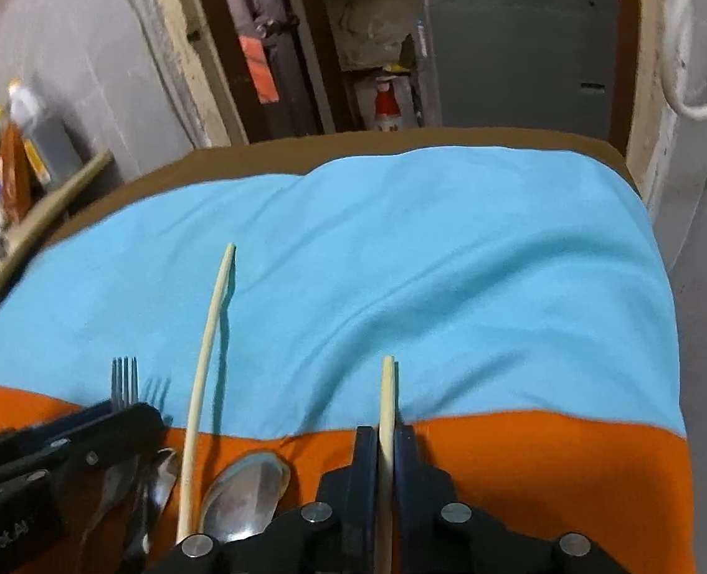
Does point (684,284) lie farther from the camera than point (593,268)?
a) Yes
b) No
a

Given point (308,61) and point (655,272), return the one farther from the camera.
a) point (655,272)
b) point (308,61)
b

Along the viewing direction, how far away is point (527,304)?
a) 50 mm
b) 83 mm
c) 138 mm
c

